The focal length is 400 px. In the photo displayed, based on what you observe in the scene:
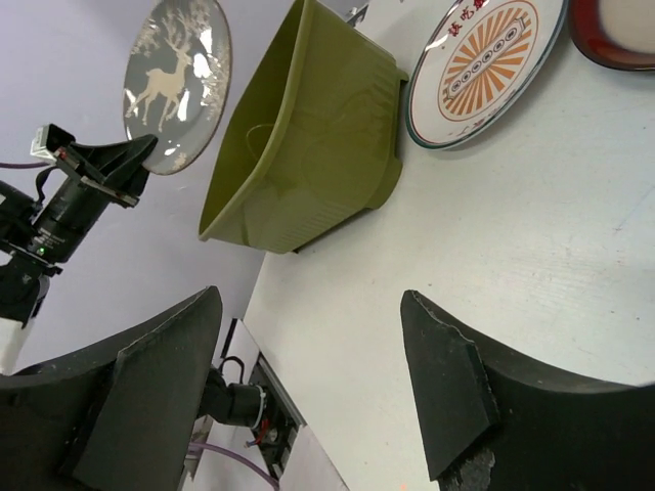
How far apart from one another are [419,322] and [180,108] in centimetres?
44.1

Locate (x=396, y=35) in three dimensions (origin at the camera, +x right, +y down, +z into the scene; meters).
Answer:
(0.107, -0.338, 0.620)

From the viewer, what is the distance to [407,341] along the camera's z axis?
0.137 m

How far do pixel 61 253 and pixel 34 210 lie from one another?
6.1 centimetres

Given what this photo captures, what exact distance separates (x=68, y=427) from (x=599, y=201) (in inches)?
12.04

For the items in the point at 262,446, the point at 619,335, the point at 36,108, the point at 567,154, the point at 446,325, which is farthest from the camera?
the point at 36,108

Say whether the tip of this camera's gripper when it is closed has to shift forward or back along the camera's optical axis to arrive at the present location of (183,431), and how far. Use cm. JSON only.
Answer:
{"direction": "back", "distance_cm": 4.0}

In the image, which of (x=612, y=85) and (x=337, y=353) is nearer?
(x=612, y=85)

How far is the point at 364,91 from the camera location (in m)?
0.477

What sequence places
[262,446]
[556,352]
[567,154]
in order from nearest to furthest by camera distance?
[556,352], [567,154], [262,446]

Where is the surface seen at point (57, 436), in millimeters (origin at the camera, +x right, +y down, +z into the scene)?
(-40, 27, 59)

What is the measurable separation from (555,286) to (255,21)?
2.687ft

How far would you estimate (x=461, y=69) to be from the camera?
1.420 ft

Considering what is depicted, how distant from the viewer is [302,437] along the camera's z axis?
1.693ft

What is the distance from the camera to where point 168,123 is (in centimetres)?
47.9

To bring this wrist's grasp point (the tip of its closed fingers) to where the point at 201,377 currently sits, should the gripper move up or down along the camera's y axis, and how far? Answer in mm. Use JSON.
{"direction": "down", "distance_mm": 23}

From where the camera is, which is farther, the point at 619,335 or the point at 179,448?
the point at 619,335

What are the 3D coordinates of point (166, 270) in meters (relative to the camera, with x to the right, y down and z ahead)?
(-0.343, 0.040, 0.849)

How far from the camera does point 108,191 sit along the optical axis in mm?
494

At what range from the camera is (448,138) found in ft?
1.308

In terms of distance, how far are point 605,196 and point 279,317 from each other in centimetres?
54.3

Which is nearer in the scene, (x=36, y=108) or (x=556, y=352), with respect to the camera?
(x=556, y=352)

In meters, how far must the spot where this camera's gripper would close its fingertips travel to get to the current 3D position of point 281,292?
0.592

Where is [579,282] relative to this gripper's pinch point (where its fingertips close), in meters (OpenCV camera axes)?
(0.171, 0.004, 0.110)

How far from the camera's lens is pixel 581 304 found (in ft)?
0.835

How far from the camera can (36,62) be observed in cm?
70.3

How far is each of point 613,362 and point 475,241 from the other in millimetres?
147
